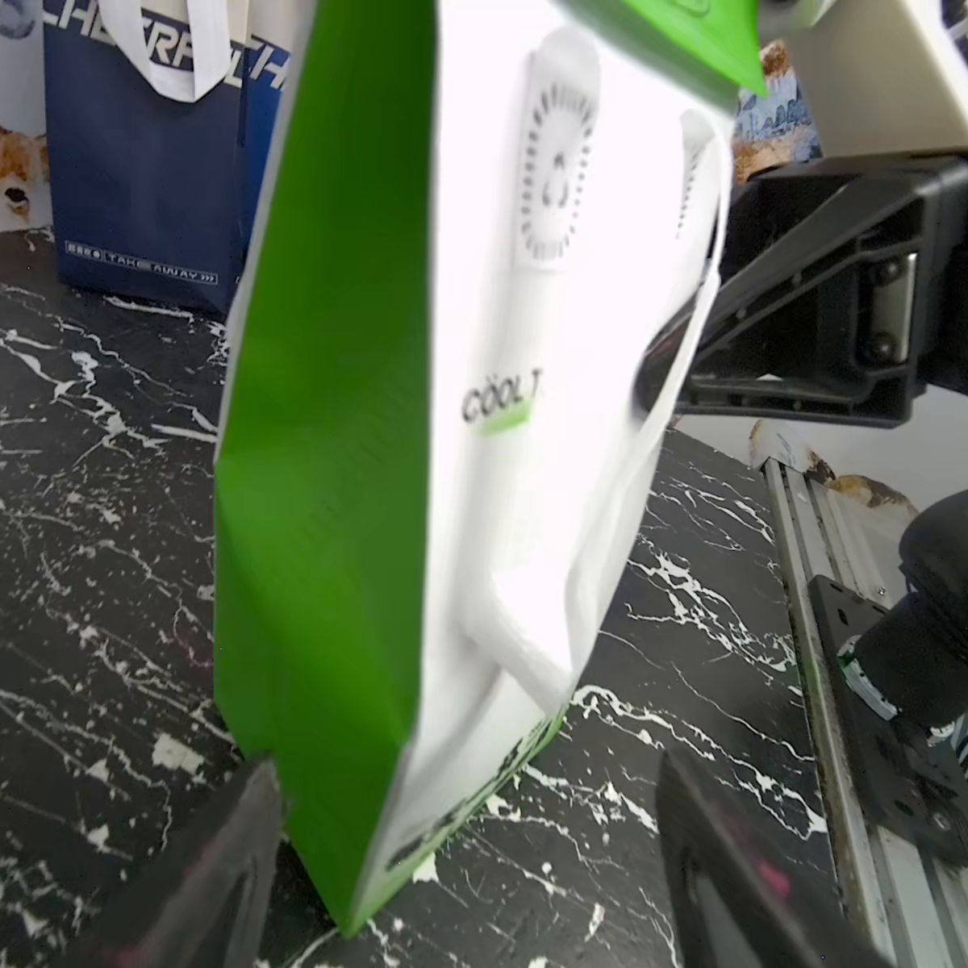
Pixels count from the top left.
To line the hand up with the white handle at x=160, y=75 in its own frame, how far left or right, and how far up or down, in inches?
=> Left: 7.9 in; up: 5.7 in.
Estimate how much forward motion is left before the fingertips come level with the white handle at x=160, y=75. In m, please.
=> 0.352 m.
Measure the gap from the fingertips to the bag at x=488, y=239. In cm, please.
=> 8.4 cm.
